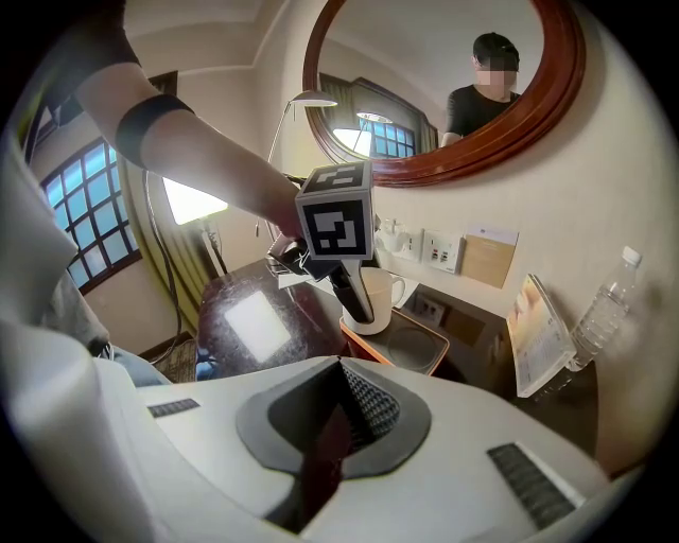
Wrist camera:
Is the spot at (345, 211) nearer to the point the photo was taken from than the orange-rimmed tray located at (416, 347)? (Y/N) Y.
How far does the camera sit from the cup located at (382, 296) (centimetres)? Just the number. 22.3
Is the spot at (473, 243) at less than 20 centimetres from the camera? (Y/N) N.
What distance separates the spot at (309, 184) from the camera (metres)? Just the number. 0.135
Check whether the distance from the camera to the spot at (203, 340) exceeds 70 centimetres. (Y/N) N.
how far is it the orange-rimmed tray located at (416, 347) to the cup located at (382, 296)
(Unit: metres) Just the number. 0.103
